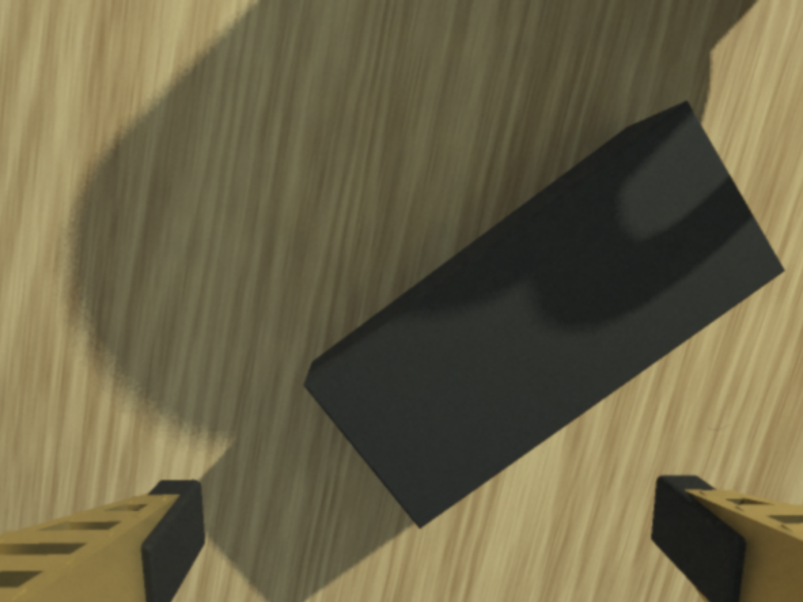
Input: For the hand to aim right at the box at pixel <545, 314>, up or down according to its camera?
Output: up
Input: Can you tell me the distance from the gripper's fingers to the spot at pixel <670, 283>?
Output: 2.8 in
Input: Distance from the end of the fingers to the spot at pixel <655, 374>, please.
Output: 3.2 in
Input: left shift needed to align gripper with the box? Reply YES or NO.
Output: NO
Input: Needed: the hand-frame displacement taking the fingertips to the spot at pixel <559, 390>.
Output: right: 1.2 in / up: 0.8 in / forward: 0.6 in
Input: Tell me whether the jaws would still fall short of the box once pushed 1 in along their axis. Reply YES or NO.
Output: NO
